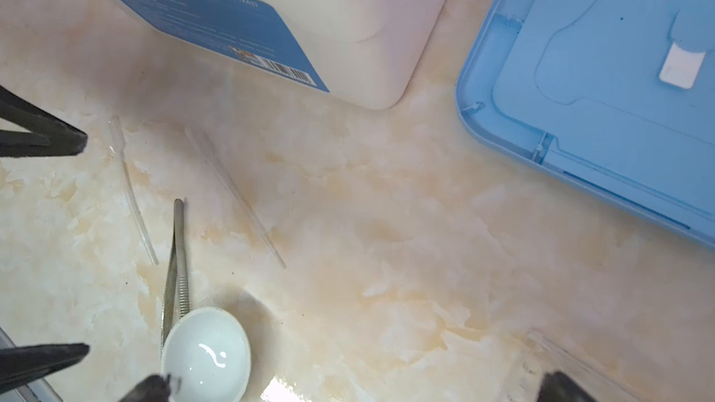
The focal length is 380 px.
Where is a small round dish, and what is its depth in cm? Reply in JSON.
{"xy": [206, 348], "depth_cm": 27.1}
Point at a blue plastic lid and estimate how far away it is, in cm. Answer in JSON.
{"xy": [681, 67], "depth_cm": 24.1}
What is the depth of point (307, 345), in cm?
25.9
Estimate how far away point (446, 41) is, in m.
0.29
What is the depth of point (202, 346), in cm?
27.1
